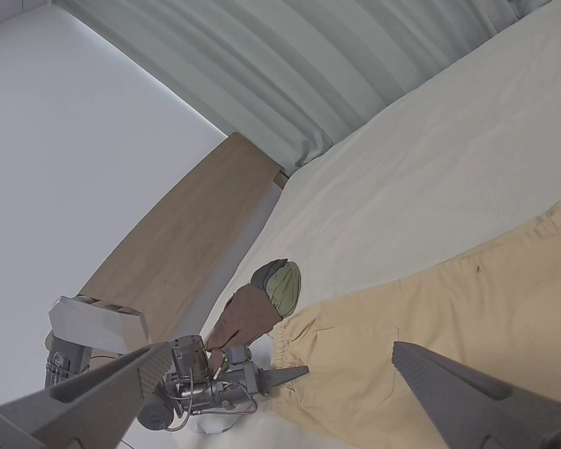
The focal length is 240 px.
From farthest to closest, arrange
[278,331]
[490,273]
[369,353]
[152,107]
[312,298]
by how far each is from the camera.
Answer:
[152,107] → [312,298] → [278,331] → [369,353] → [490,273]

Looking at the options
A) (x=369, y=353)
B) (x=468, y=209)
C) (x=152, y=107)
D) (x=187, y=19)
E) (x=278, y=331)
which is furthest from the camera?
(x=152, y=107)

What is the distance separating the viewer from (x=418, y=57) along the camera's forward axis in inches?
32.08

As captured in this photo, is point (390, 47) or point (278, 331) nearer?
point (278, 331)

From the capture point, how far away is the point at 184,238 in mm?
1060

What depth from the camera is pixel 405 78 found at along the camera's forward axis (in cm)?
90.2

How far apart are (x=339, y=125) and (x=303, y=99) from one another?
0.241 meters

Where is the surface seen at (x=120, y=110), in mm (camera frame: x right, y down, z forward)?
(-927, -662, 1152)

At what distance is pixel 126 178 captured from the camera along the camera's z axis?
3.464ft

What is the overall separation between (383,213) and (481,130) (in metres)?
0.291

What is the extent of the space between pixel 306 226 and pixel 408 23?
0.936 m

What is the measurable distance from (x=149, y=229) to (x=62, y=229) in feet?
1.318

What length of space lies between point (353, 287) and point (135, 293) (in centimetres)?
85.6

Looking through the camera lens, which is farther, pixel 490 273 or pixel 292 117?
pixel 292 117

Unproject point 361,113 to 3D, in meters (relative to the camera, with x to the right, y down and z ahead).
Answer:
(0.408, -0.564, 1.112)

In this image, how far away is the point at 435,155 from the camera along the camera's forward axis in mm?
486

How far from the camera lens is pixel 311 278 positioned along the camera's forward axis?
1.899ft

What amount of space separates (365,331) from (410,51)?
111.8cm

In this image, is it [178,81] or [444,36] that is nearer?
[444,36]

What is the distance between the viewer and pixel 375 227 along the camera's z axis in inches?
19.89

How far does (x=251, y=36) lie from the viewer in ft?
3.347

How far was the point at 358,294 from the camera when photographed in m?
0.349

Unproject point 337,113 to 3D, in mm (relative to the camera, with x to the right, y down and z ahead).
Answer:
(307, -595, 1197)
